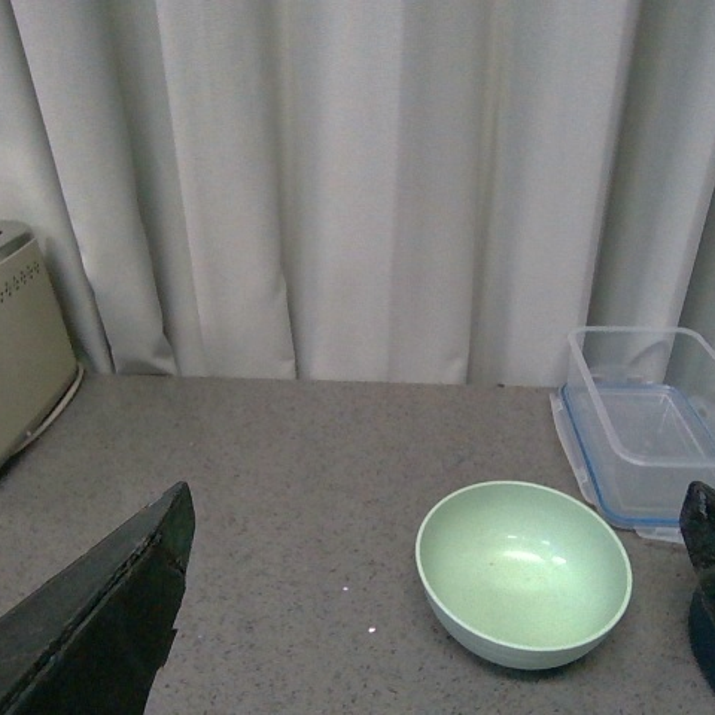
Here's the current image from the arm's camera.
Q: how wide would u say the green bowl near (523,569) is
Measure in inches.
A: 5.3 inches.
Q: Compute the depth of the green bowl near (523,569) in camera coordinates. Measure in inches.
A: 16.9 inches.
